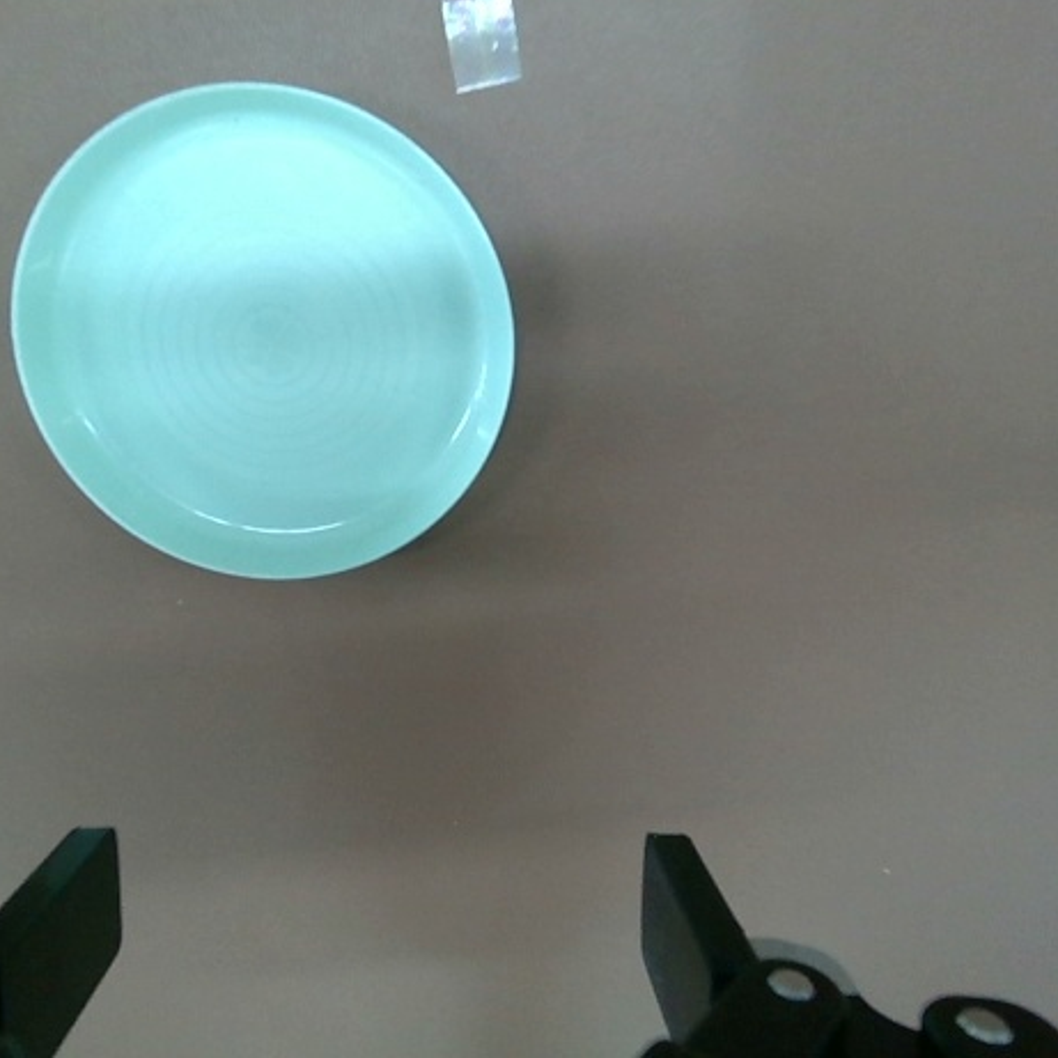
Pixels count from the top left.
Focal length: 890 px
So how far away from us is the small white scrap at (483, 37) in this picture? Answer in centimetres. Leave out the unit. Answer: 30.9
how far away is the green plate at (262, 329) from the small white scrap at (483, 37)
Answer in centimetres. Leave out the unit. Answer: 13.1
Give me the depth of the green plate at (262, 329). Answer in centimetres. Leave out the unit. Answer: 34.2
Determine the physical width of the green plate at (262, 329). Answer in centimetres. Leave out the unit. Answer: 18.6
